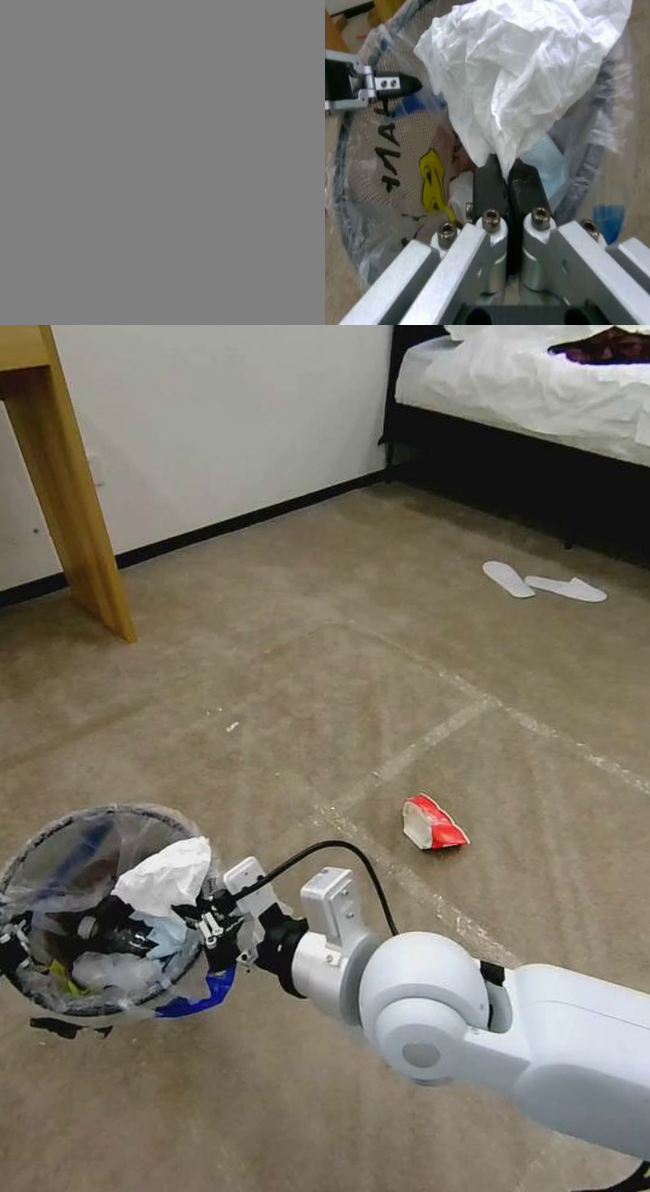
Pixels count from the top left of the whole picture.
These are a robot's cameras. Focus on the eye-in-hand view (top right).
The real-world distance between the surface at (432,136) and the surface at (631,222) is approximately 44 cm.
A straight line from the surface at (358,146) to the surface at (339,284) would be 60 cm long.
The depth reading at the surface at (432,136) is 29 cm.
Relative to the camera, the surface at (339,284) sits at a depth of 64 cm.
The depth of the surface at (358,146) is 21 cm.
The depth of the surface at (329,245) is 71 cm.
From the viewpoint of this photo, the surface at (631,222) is 48 cm away.
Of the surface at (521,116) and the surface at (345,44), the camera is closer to the surface at (521,116).
